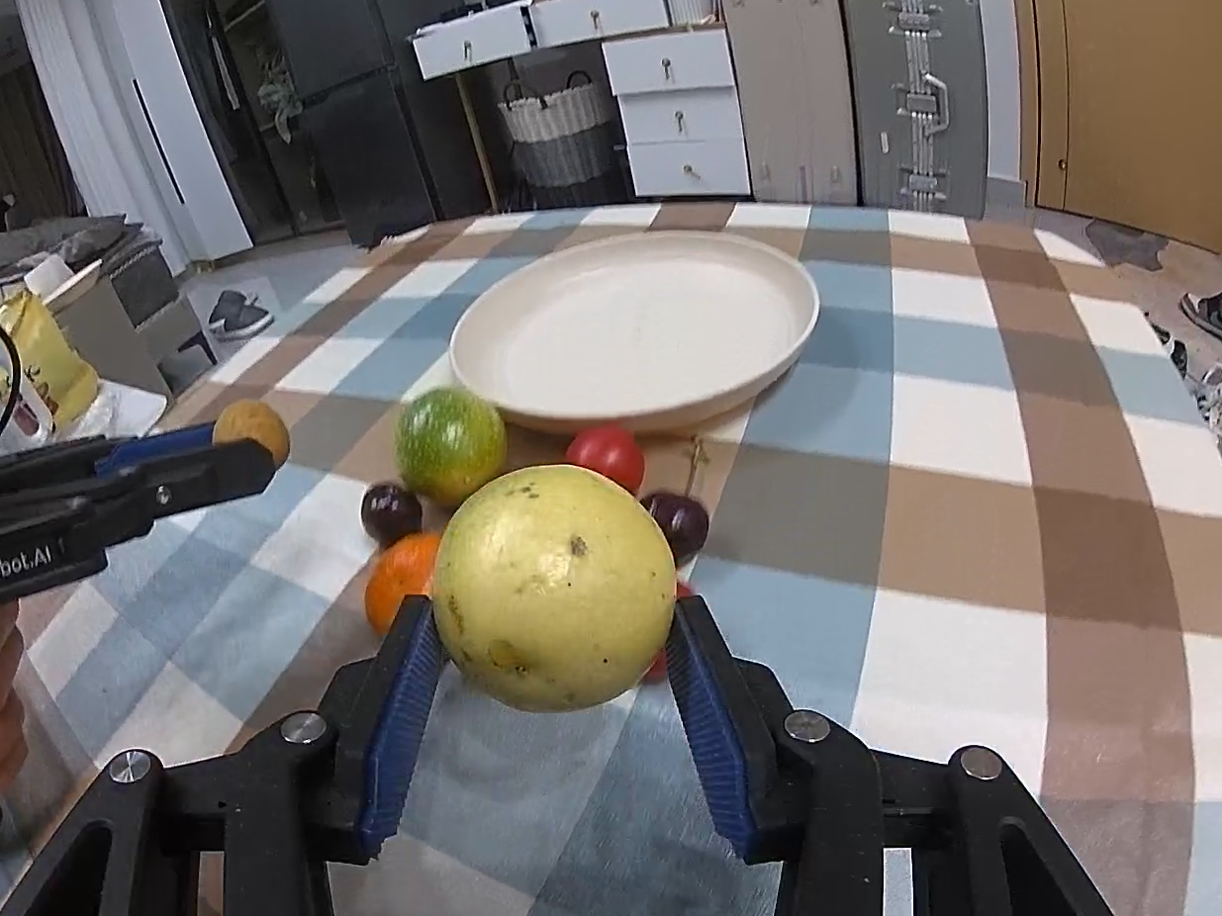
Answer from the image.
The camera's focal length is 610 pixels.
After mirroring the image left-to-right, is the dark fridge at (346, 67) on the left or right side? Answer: right
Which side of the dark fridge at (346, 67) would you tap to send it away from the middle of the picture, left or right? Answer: right
